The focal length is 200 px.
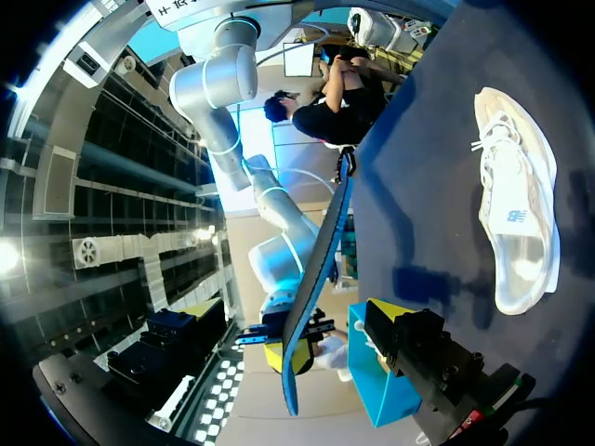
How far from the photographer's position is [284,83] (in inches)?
82.23

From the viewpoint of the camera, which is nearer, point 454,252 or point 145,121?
point 454,252

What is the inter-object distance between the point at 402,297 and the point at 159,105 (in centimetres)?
605.1

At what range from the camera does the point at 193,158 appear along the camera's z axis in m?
5.922

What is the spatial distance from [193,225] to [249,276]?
15.482ft

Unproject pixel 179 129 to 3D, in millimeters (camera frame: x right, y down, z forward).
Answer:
(-3668, -3100, 4872)

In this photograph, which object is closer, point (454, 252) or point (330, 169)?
point (454, 252)

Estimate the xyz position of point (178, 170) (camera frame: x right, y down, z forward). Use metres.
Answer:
(-3.668, -1.791, 5.212)

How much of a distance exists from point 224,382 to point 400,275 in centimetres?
661.3

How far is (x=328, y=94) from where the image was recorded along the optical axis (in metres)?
0.942

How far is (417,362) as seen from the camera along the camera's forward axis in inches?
1.78

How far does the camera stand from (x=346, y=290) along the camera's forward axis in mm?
1827

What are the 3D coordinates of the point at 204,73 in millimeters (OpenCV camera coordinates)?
(-177, -297, 262)

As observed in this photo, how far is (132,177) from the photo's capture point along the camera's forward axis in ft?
11.707

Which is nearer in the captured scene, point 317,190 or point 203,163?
point 317,190

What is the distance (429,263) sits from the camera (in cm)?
38.8

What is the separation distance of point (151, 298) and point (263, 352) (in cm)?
370.1

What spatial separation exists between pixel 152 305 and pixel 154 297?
0.706ft

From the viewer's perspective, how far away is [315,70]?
6.364ft

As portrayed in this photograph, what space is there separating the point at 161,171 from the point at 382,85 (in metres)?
5.608

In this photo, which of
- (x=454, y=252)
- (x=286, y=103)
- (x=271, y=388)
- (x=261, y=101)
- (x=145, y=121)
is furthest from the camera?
(x=145, y=121)

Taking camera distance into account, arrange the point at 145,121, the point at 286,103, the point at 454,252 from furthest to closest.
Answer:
the point at 145,121
the point at 286,103
the point at 454,252

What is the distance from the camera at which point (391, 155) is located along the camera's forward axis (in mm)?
524
